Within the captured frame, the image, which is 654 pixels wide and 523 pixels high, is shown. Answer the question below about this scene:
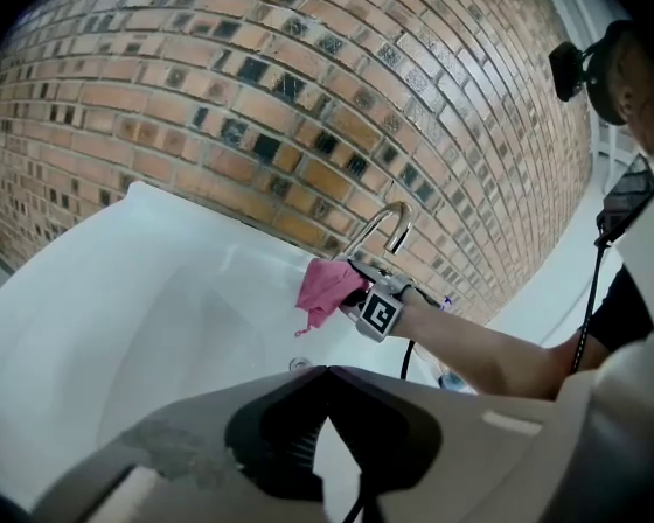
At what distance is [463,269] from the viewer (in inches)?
24.58

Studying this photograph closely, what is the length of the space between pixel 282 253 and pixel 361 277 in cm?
20.2

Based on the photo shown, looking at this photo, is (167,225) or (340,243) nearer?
(167,225)

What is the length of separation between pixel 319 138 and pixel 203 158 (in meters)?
0.240

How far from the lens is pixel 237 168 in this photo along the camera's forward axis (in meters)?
0.323

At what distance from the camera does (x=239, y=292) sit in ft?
0.996

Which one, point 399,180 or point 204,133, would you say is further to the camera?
point 399,180

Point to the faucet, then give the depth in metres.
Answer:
[404,218], 0.250 metres

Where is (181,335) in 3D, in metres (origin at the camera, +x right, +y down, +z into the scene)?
(-0.217, 0.108, 0.202)

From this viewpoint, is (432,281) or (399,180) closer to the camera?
(399,180)

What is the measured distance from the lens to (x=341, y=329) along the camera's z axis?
1.264 feet

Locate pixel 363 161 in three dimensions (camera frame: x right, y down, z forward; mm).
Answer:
(81, -219, 359)

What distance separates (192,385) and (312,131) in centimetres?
47.6

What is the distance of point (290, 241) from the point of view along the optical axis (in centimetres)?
44.5

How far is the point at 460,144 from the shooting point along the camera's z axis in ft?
1.153

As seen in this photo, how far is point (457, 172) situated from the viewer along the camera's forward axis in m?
0.397

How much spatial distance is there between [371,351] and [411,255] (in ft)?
1.067

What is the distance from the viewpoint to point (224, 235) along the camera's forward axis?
0.352 metres

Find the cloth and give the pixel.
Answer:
(326, 292)
